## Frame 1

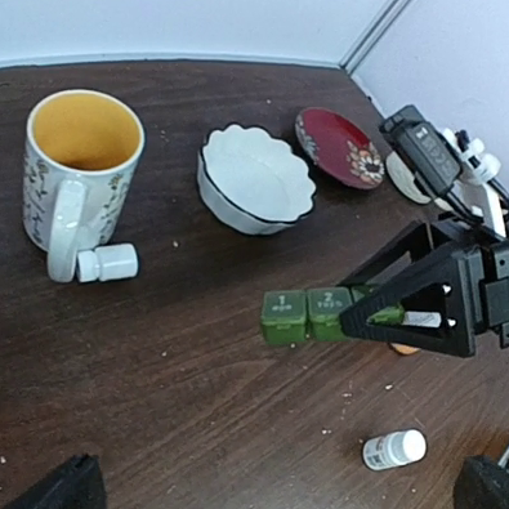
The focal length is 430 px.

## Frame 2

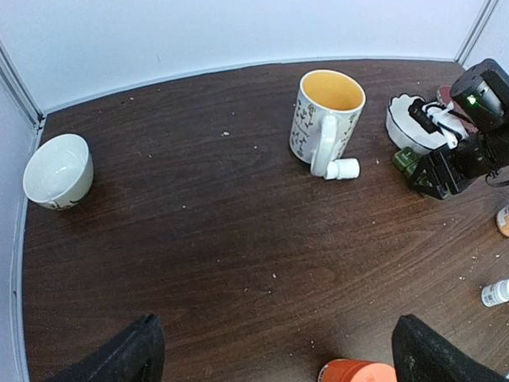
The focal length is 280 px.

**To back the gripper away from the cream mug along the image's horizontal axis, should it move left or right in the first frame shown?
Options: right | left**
right

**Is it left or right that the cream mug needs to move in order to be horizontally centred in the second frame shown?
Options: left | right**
left

